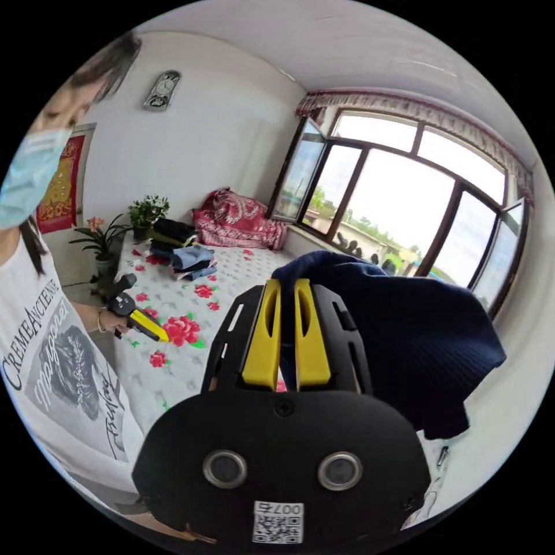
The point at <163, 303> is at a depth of 74.1 centimetres.
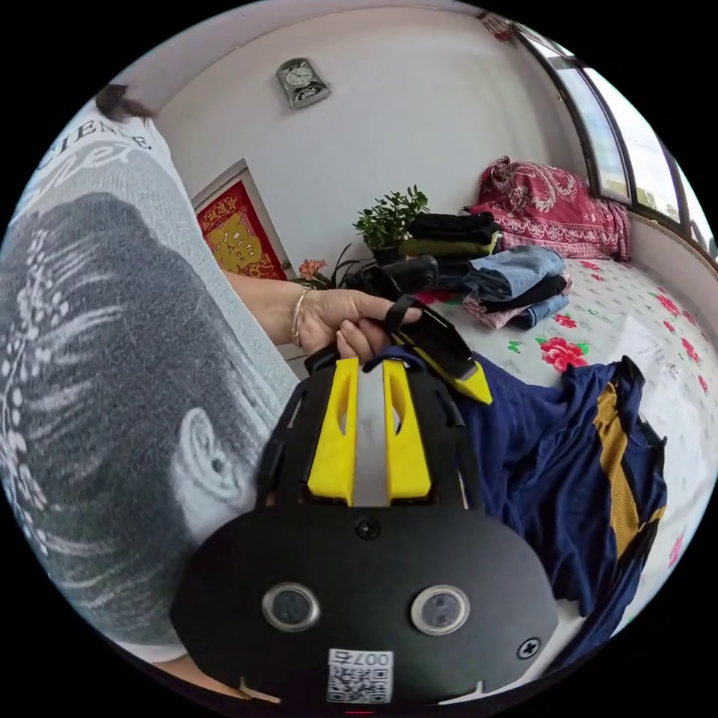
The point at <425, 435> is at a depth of 7.2 centimetres.
